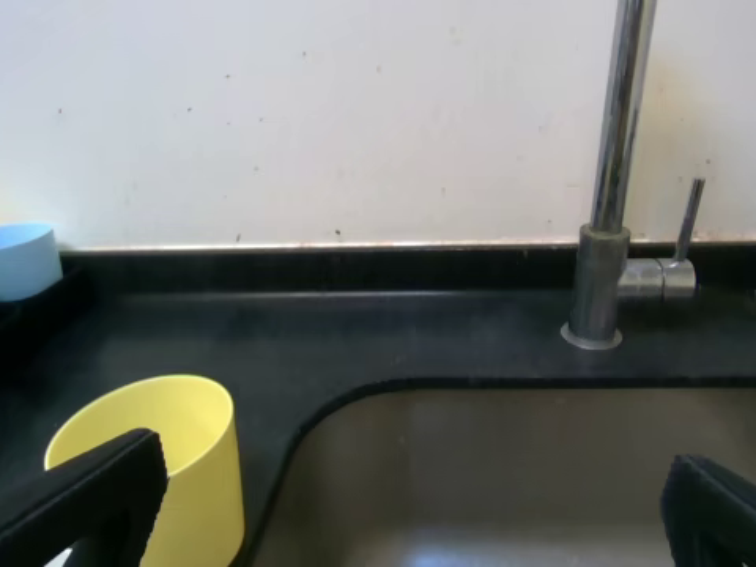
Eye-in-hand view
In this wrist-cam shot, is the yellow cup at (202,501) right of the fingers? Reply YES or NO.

NO

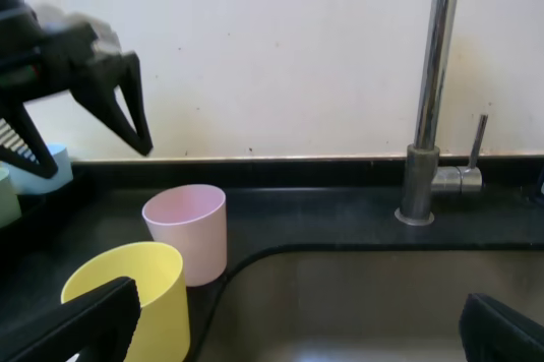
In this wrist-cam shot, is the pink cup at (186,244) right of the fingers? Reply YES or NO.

NO

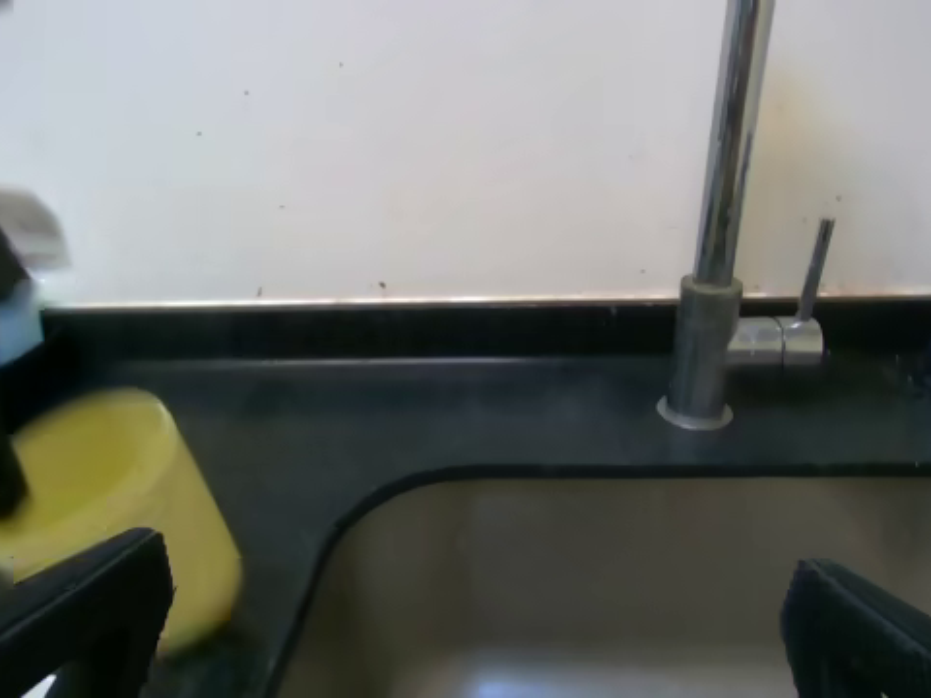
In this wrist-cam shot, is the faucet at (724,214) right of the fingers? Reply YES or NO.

YES

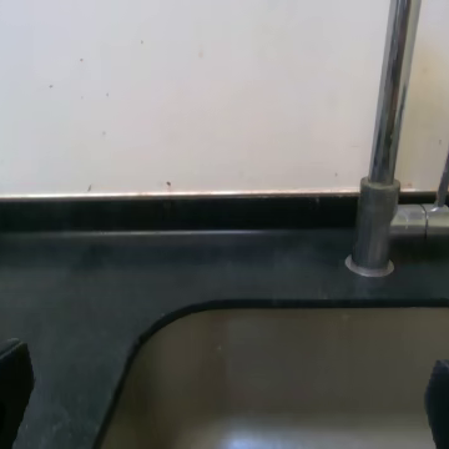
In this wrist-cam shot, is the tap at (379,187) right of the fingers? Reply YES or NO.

YES

